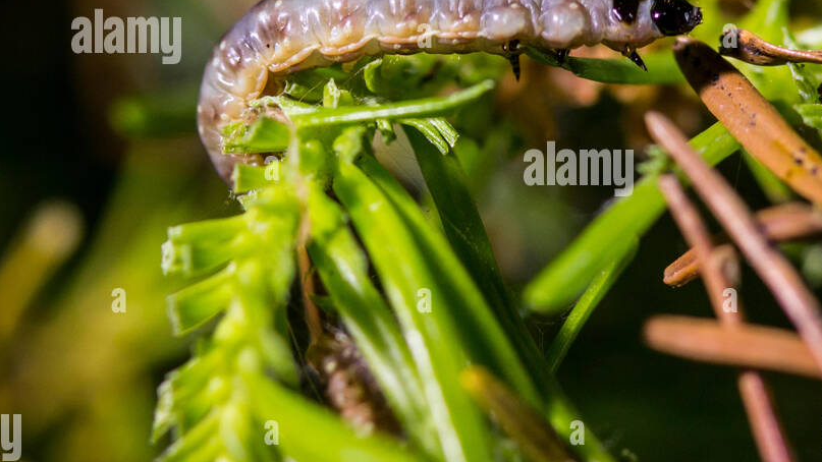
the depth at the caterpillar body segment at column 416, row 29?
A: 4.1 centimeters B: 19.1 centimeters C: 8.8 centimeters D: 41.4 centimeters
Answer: A
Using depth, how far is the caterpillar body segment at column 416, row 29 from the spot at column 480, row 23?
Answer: 0.2 centimeters.
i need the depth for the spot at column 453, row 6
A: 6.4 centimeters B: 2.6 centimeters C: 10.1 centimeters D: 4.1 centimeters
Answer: D
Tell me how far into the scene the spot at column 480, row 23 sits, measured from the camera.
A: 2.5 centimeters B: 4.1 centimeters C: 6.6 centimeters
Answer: B
